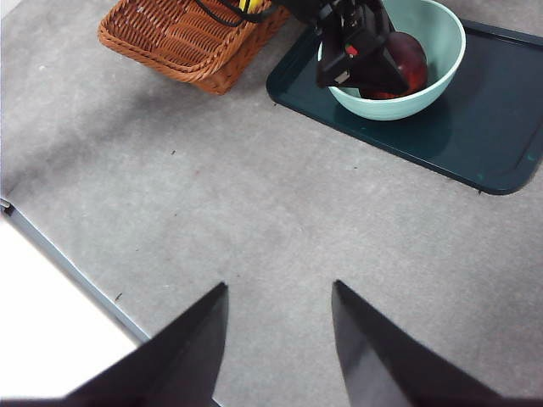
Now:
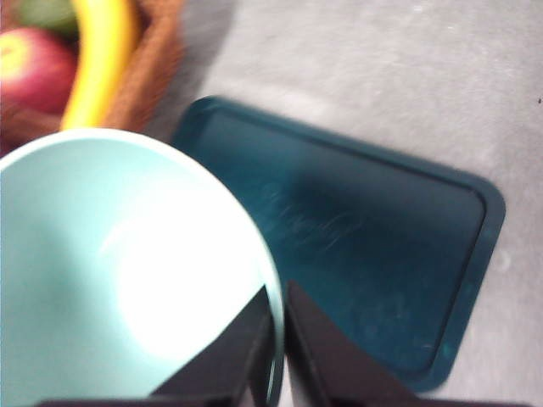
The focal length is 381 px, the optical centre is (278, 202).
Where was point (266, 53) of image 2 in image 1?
out of view
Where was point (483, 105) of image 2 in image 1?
out of view
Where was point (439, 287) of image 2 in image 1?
[527, 118]
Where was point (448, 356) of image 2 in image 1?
[530, 163]
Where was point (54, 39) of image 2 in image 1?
out of view
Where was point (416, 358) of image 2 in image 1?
[501, 165]
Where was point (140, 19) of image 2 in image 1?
out of view
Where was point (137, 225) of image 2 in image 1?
out of view
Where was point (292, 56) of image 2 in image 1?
out of view
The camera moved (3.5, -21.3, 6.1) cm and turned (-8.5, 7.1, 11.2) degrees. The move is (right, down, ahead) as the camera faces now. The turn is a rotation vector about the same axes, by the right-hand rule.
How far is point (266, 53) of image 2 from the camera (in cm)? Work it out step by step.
In image 1: out of view, so can't triangulate
Depth by eye ≈ 34.7 cm
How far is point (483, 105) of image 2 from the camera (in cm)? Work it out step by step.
In image 1: out of view, so can't triangulate
Depth by eye ≈ 29.4 cm
